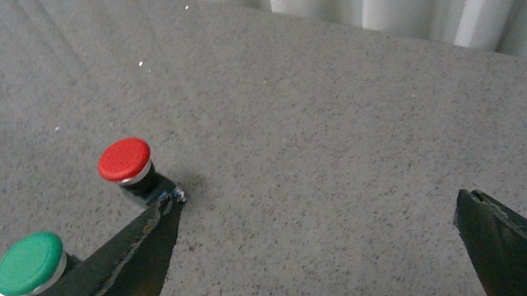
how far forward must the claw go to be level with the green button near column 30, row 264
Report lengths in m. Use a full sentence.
In the gripper's forward direction, the gap from the tips to the green button near column 30, row 264 measures 0.056 meters.

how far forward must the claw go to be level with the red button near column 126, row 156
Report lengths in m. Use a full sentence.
In the gripper's forward direction, the gap from the tips to the red button near column 126, row 156 measures 0.126 meters.

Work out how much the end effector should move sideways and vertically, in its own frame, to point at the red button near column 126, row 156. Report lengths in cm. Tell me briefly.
It's 11.7 centimeters to the left and 7.3 centimeters down.

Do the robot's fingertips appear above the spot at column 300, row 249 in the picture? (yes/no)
Yes.

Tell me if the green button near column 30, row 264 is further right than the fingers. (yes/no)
no

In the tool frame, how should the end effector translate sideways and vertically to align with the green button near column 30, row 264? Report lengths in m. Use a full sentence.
It's 0.152 meters to the left and 0.100 meters down in the gripper's frame.

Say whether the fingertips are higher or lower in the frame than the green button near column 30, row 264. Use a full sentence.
The fingertips are higher in the frame.

